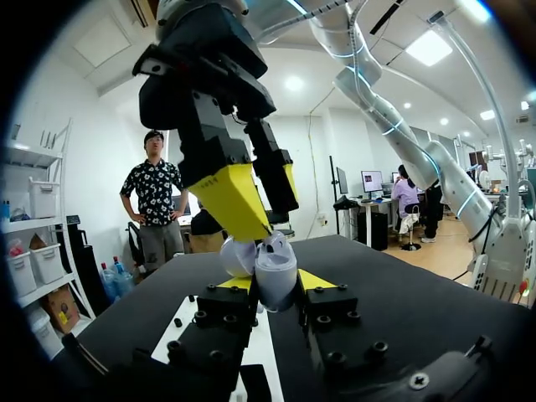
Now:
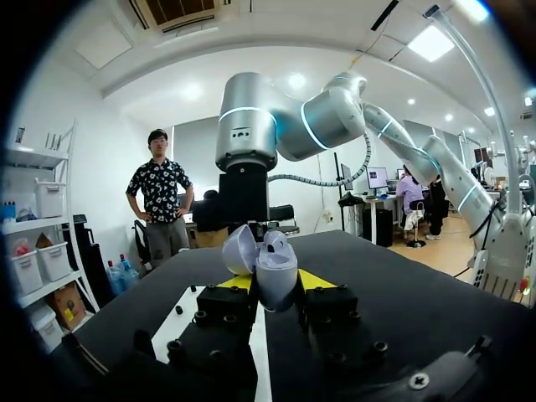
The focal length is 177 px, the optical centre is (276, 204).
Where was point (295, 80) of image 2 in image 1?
[292, 83]
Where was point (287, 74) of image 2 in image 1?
[284, 77]
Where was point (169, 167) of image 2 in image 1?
[164, 168]
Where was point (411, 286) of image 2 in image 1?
[416, 292]
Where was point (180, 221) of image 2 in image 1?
[174, 224]
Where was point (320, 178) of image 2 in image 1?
[315, 182]
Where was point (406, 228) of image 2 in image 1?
[401, 231]
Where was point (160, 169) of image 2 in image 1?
[155, 170]
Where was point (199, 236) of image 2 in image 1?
[194, 239]
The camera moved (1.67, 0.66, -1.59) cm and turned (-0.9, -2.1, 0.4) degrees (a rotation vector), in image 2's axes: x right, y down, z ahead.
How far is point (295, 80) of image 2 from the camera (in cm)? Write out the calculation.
In image 1: (292, 83)
Lens distortion: too large to triangulate
Depth by eye ≈ 197.6 cm
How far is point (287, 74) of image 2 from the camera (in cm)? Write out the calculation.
In image 1: (284, 77)
Lens distortion: too large to triangulate
Depth by eye ≈ 183.0 cm
